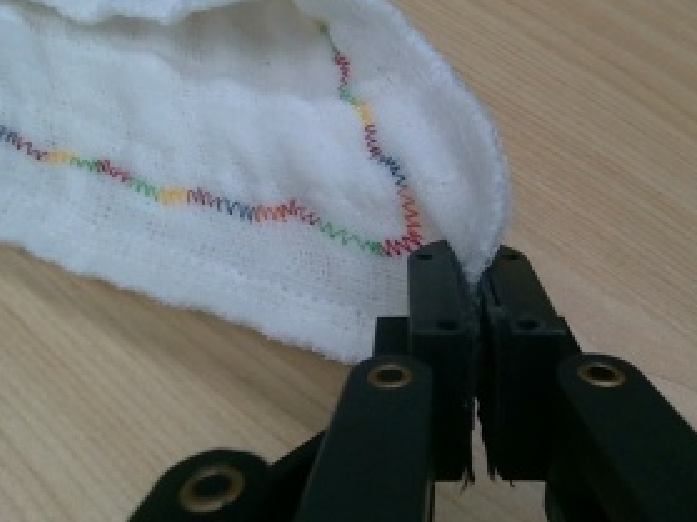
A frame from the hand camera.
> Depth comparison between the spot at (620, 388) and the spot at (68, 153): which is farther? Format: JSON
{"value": "spot at (68, 153)"}
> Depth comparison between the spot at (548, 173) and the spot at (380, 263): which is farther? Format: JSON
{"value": "spot at (548, 173)"}
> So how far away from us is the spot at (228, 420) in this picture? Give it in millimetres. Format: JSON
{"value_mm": 129}
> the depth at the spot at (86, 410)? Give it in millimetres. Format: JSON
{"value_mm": 130}
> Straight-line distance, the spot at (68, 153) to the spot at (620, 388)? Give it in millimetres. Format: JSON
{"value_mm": 135}
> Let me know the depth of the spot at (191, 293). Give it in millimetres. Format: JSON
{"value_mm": 123}
